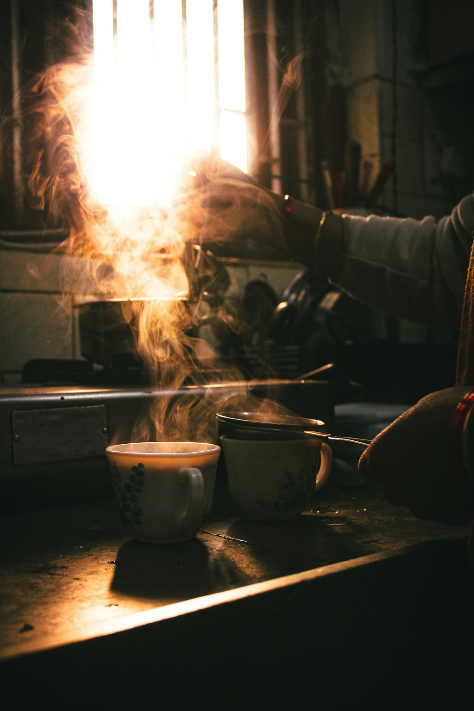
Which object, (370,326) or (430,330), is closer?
(370,326)

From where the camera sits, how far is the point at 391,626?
0.54 metres

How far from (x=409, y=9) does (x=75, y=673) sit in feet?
9.35

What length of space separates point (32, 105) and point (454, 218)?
1155 millimetres

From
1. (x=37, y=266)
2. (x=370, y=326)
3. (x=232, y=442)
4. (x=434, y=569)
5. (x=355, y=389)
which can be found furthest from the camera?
(x=370, y=326)

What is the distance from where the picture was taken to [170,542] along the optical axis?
61 centimetres

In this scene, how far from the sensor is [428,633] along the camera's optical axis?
567 millimetres

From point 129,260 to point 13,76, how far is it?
0.68m

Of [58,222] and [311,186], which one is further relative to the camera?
[311,186]

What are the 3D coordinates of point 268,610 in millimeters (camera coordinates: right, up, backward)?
(23, -187, -445)

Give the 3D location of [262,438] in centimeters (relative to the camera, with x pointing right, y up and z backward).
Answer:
(3, -9, -69)

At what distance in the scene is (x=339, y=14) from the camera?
2.51m

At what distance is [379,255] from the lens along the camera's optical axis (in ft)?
4.14

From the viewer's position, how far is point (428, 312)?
129 centimetres

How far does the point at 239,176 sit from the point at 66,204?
2.21 ft

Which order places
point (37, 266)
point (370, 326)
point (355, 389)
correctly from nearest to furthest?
point (355, 389)
point (37, 266)
point (370, 326)

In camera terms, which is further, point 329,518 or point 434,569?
point 329,518

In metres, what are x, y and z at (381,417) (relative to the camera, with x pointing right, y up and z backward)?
(0.31, -0.13, -1.32)

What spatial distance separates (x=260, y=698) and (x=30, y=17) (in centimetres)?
176

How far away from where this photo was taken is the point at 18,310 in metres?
1.57

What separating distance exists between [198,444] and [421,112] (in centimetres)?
239

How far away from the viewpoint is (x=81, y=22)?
1.74 meters

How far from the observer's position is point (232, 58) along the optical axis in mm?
2213
